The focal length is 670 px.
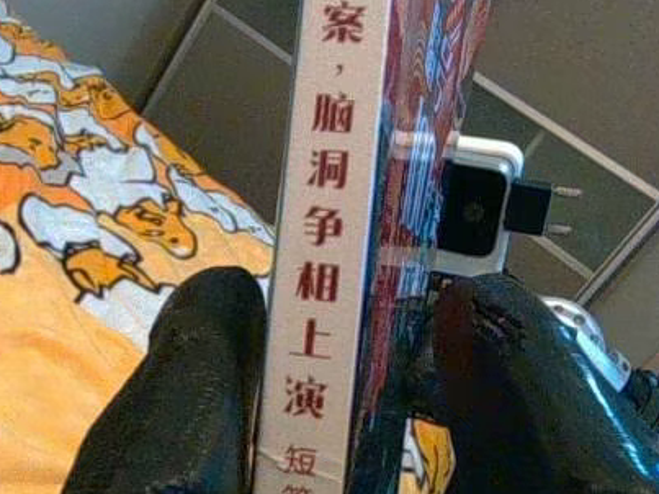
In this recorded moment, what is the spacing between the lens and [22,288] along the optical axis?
1.694ft

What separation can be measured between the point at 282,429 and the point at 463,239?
0.222 meters

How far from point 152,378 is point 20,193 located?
673 millimetres

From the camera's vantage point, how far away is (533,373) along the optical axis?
74mm

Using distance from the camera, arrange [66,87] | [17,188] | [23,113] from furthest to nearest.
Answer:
1. [66,87]
2. [23,113]
3. [17,188]

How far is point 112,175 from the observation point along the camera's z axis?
847mm

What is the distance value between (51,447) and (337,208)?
0.371m

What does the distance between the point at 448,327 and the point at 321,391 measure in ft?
0.089

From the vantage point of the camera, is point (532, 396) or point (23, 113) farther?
point (23, 113)

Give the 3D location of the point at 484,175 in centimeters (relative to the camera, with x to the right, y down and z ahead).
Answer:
(6.2, -2.9, 26.9)

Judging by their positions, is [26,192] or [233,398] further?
[26,192]

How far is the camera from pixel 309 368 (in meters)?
0.069

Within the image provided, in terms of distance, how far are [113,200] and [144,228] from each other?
0.178ft

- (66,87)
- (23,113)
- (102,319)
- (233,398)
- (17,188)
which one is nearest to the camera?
(233,398)

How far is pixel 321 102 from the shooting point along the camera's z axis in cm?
7.0

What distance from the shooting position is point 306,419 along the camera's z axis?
0.227 feet

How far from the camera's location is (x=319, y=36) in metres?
0.070

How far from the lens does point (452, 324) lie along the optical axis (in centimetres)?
8.9

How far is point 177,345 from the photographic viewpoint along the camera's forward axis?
7.5 centimetres

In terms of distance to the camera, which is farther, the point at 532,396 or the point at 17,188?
the point at 17,188

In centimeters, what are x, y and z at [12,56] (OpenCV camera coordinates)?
(-48.3, -29.0, 97.7)

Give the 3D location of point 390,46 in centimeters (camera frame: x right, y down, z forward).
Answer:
(0.6, -2.2, 7.2)

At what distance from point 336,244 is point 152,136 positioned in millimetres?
1013
